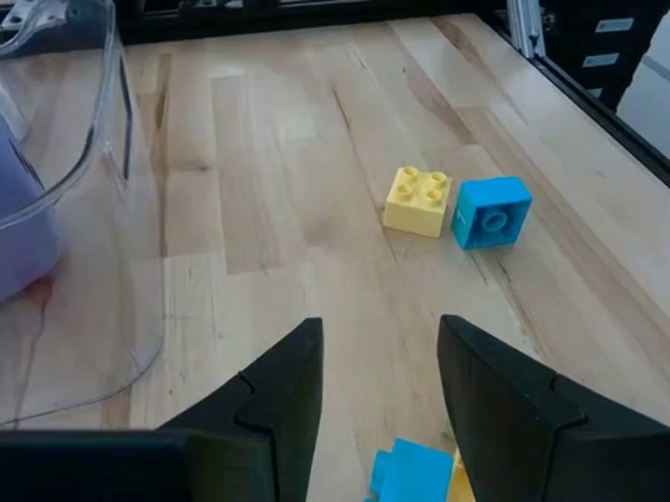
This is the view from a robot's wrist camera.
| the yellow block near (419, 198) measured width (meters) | 0.03 |
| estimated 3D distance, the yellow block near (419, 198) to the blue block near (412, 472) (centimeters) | 14 |
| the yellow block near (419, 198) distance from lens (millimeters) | 244 |
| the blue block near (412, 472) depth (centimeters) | 14 |
